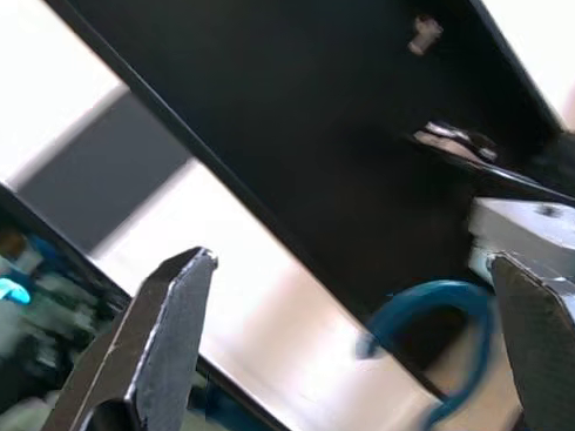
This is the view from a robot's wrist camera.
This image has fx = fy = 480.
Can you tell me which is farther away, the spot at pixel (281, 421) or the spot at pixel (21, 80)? The spot at pixel (281, 421).
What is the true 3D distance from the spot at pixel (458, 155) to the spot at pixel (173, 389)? 99.0 cm.
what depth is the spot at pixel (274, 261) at 112.7 cm.
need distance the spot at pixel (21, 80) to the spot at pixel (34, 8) 14.3 cm.
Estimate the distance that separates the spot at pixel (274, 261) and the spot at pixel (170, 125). 38.3 cm.
